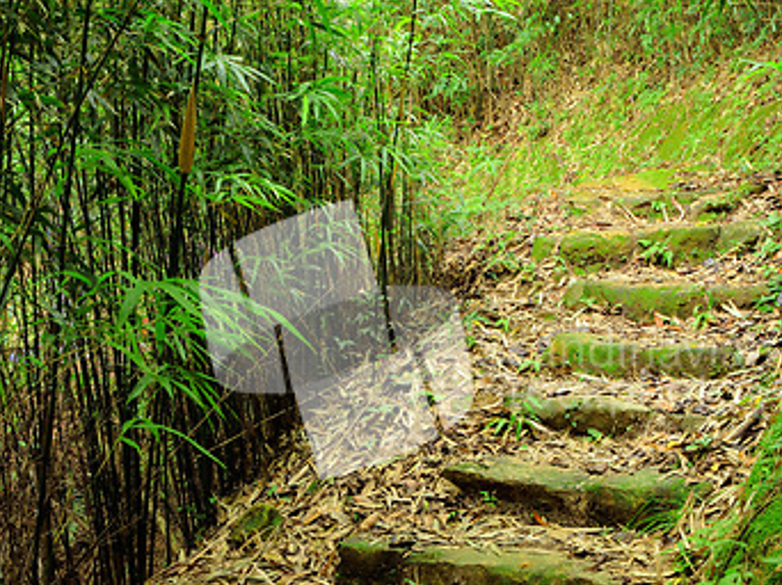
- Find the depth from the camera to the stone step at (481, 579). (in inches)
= 90.7
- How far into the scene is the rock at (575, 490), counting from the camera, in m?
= 2.478
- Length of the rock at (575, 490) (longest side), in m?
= 0.800
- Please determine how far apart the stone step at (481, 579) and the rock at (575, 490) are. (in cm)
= 40.3
